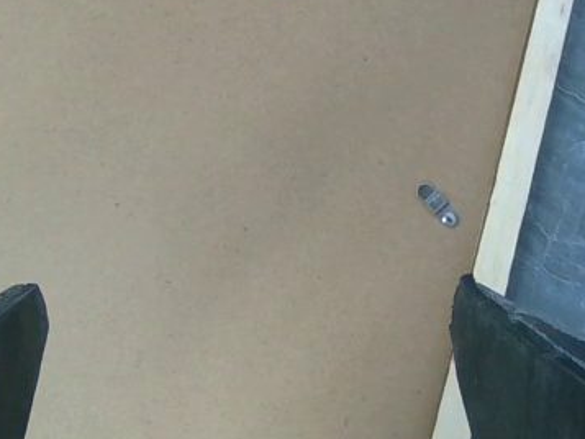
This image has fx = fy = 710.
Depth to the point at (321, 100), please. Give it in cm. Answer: 32.7 cm
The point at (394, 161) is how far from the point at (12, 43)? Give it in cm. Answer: 19.3 cm
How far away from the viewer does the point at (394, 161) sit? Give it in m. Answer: 0.320 m
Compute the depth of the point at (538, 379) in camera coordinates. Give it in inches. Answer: 4.2 in
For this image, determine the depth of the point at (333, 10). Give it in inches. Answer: 13.1 in
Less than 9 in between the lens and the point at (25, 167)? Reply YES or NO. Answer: NO
